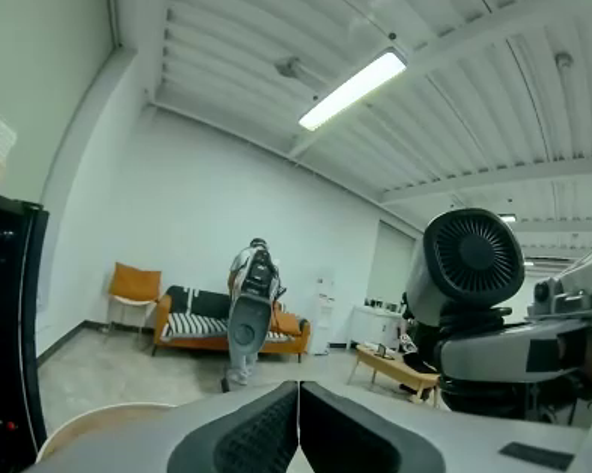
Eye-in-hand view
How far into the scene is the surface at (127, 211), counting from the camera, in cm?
Estimated at 230.7 cm.
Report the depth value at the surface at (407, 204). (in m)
The depth is 4.290 m.
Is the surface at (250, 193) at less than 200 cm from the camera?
no
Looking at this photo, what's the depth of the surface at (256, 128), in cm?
The camera is 307.6 cm from the surface at (256, 128).
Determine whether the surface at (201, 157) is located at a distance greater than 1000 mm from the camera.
yes
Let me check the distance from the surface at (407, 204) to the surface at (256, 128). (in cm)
Just about 313.0 cm.
